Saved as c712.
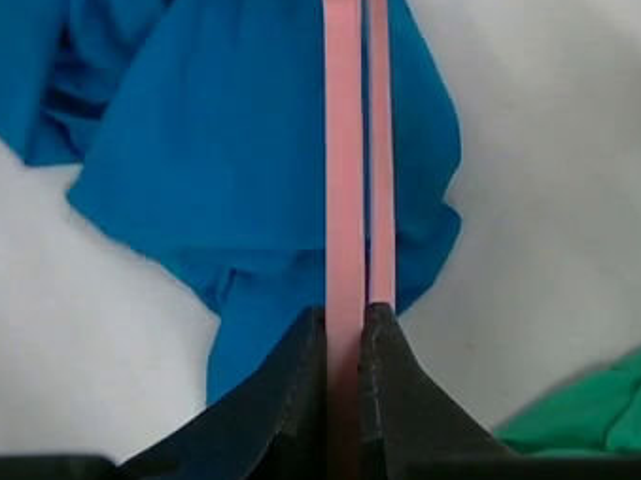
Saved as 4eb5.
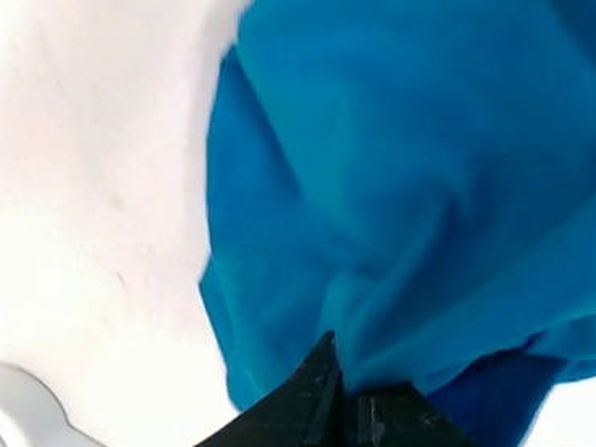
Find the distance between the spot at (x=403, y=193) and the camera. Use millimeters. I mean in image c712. Close to 400 mm.
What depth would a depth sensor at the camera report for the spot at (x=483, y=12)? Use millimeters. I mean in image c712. 474 mm from the camera.
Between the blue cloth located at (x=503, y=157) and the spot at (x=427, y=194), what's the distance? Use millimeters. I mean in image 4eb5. Somewhere around 27 mm.
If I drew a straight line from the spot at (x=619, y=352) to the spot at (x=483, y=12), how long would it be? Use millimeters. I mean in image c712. approx 229 mm
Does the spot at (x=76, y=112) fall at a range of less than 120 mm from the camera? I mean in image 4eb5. no
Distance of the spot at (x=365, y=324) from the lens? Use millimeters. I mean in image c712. It's about 130 mm away.
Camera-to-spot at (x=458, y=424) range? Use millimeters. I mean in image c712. Its depth is about 87 mm.
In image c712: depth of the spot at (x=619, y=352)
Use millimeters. The spot at (x=619, y=352) sits about 410 mm away.
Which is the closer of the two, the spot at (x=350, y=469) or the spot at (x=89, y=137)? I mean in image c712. The nearer one is the spot at (x=350, y=469).
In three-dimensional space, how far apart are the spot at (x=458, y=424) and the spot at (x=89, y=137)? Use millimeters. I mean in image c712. About 372 mm, straight-line.
